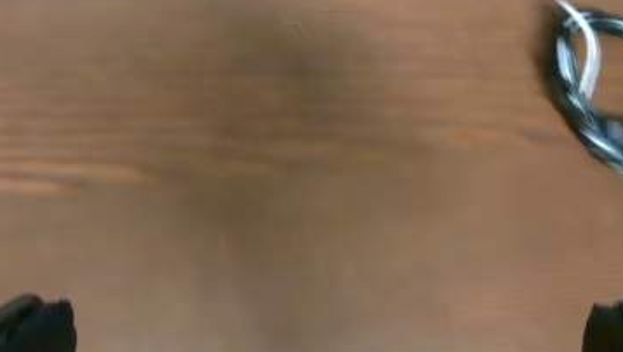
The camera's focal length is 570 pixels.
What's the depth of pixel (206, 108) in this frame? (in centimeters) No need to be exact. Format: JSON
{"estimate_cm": 38}

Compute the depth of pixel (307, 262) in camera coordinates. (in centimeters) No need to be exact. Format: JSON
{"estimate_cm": 36}

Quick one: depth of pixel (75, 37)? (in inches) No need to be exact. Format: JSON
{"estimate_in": 16}

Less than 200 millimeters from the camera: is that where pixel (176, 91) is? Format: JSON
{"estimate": false}

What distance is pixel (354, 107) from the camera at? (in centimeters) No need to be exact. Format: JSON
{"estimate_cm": 39}

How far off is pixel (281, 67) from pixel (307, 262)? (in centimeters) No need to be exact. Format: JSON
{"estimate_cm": 14}

